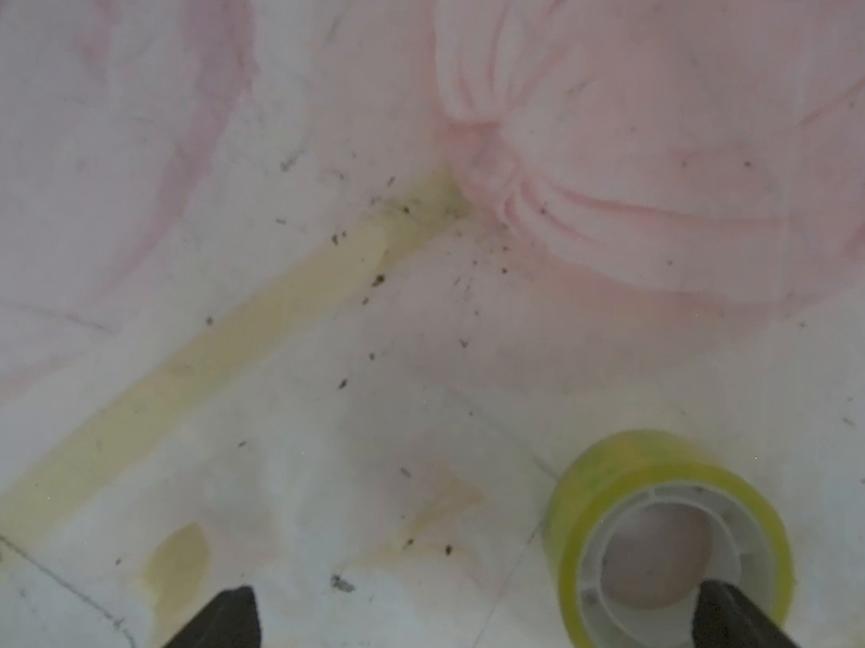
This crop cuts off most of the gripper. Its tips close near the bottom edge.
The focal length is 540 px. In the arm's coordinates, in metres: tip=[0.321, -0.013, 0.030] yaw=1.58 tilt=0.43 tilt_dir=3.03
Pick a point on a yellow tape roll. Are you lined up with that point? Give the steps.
Yellow tape roll: pixel (643, 475)
Where the gripper would land: (473, 568)
Error right in the image ≈ 0.028 m
Error up in the image ≈ 0.024 m
Image right, in the arm's axes = (cos(yaw), sin(yaw)) = (cos(1.58), sin(1.58)) = (-0.009, 1.000)
Image up, in the arm's axes = (-sin(yaw), cos(yaw)) = (-1.000, -0.009)
Move = error right × image right + error up × image up = 0.028 × (-0.009, 1.000) + 0.024 × (-1.000, -0.009) = (-0.024, 0.028) m
New position = tip + move = (0.321, -0.013) + (-0.024, 0.028) = (0.297, 0.015) m
Length of the move = √((-0.024)² + 0.028²) = 0.037 m
Lined up (within 0.02 m)? 0.037 ≥ 0.02, so no
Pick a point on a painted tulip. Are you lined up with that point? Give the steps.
Painted tulip: pixel (9, 69)
Where the gripper would land: (473, 568)
Error right in the image ≈ -0.088 m
Error up in the image ≈ 0.094 m
Image right, in the arm's axes = (cos(yaw), sin(yaw)) = (cos(1.58), sin(1.58)) = (-0.009, 1.000)
Image up, in the arm's axes = (-sin(yaw), cos(yaw)) = (-1.000, -0.009)
Move = error right × image right + error up × image up = -0.088 × (-0.009, 1.000) + 0.094 × (-1.000, -0.009) = (-0.093, -0.089) m
New position = tip + move = (0.321, -0.013) + (-0.093, -0.089) = (0.228, -0.102) m
Length of the move = √((-0.093)² + (-0.089)²) = 0.129 m
Lined up (within 0.02 m)? 0.129 ≥ 0.02, so no
